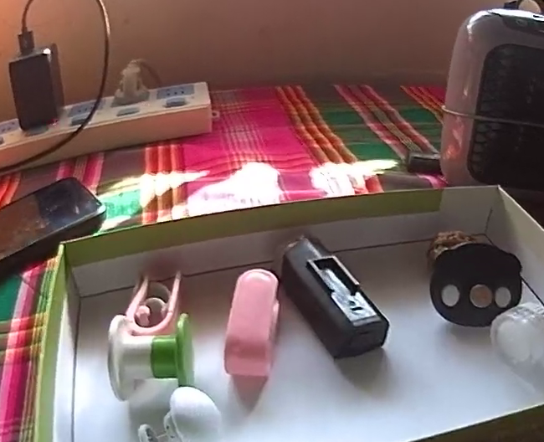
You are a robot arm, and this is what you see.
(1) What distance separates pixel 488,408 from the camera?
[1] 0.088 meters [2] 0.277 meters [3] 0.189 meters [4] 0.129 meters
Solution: [3] 0.189 meters
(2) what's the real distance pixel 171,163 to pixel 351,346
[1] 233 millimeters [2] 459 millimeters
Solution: [1] 233 millimeters
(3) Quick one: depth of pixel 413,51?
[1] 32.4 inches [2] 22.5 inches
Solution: [2] 22.5 inches
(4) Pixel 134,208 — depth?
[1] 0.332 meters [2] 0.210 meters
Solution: [1] 0.332 meters
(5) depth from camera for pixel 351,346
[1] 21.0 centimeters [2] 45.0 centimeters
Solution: [1] 21.0 centimeters
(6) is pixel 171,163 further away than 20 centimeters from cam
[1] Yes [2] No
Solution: [1] Yes
